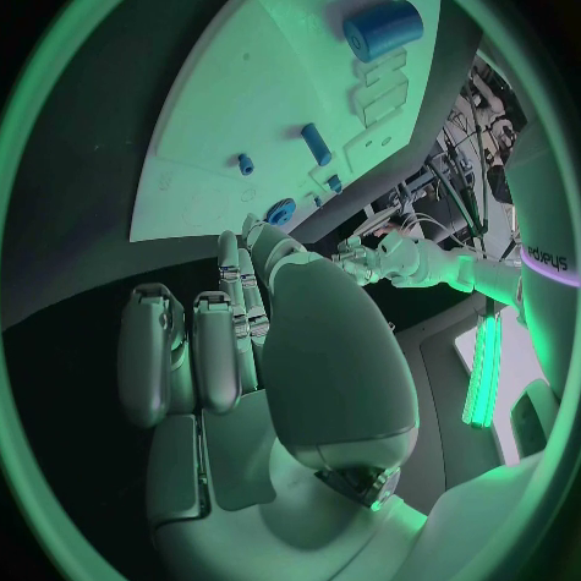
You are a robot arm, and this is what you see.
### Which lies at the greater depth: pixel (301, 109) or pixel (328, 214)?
pixel (328, 214)

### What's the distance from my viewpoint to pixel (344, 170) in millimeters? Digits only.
278

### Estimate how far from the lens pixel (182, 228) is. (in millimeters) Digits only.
194

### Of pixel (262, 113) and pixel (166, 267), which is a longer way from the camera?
pixel (166, 267)

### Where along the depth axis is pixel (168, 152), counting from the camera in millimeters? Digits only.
92

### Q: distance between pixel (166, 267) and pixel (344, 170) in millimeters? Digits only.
369

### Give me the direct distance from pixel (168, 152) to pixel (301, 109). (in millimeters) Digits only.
128

